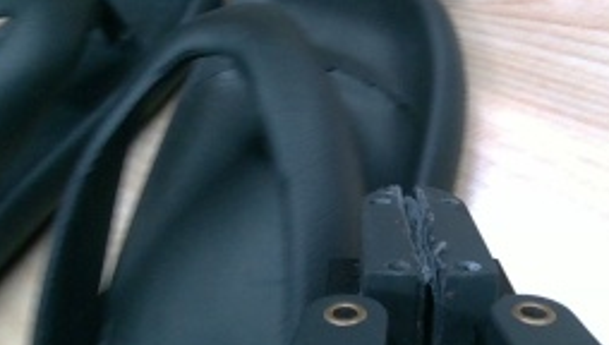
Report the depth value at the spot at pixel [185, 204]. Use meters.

0.192m

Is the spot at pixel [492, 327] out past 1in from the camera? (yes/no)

yes

